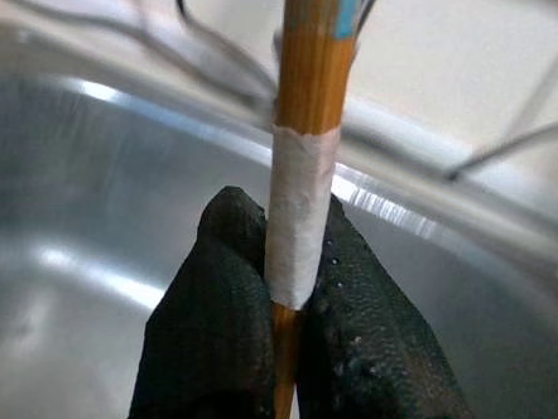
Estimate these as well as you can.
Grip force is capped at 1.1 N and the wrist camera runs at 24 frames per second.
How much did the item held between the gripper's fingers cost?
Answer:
The photo can't show what it cost, so I can't tell.
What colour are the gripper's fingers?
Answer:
The gripper's fingers are black.
Next: point column 104, row 333 or the bamboo stick @ column 308, row 73, which is closer to the camera?
Answer:
the bamboo stick @ column 308, row 73
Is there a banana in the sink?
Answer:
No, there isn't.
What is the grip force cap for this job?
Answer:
1.1 N
